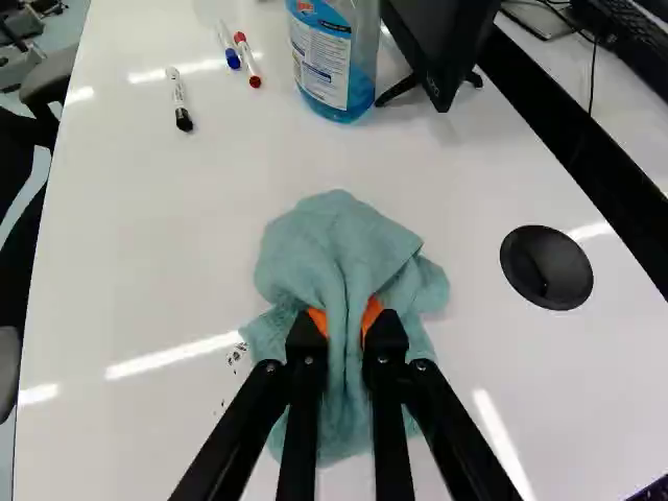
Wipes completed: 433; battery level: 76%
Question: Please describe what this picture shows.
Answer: A gripper holds a bunched cloth against a glossy white tabletop marked with some dark smudges, with markers, a bottle of liquid and a black monitor-like object farther back.

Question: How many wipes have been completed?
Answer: A total of 433 wipes have been completed.

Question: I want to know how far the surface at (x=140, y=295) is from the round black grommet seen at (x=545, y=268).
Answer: A string stretched from the surface at (x=140, y=295) to the round black grommet seen at (x=545, y=268) would measure 39.6 cm.

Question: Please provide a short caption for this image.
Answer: Gripper holding a cloth on a tabletop

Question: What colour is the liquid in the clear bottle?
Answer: The liquid in the bottle is blue.

